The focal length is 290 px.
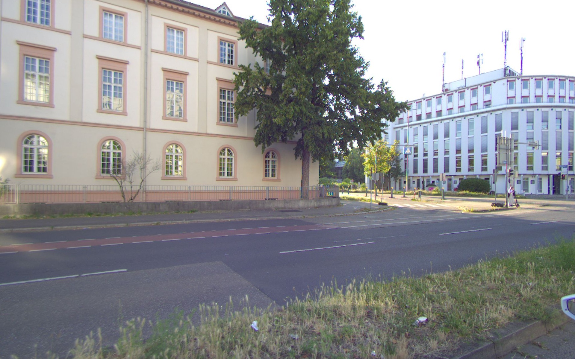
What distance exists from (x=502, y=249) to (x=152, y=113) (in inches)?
751

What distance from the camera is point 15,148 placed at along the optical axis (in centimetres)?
1555

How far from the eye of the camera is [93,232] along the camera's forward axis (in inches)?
370

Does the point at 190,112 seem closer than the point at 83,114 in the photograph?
No

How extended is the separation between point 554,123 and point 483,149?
13.6 meters

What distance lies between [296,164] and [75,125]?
14.8m

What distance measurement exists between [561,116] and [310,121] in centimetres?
6103

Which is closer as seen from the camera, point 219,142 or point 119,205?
point 119,205

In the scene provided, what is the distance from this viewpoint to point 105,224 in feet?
37.4

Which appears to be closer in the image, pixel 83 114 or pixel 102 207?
pixel 102 207

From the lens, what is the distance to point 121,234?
9.20m

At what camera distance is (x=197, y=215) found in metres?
14.0

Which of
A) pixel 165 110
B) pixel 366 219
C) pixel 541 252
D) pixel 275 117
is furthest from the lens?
pixel 165 110

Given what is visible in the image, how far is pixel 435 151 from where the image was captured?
6522cm

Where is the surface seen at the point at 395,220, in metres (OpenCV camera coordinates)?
(4.63, 1.62, 12.86)

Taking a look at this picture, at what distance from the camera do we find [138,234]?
29.9 feet

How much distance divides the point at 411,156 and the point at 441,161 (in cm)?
735

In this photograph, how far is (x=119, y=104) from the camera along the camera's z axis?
18073 millimetres

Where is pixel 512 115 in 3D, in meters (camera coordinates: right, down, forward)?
(41.19, -11.87, 54.58)

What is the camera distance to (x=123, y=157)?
59.0ft

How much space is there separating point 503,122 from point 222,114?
56.3 meters

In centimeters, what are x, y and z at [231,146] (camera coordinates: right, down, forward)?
(-423, -244, 2125)

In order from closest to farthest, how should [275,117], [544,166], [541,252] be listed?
[541,252]
[275,117]
[544,166]
